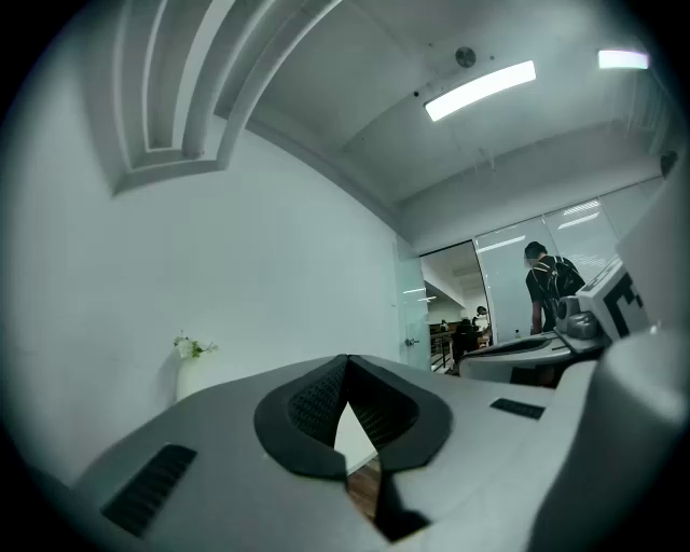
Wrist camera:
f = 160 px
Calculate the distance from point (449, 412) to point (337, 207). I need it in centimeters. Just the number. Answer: 160.8
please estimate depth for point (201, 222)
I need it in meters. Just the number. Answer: 0.661
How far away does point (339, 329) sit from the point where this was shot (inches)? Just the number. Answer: 45.2
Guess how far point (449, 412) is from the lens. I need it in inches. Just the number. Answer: 1.6
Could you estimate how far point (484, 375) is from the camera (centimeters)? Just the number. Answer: 10.3
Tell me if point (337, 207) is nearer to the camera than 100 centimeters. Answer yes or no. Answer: No.
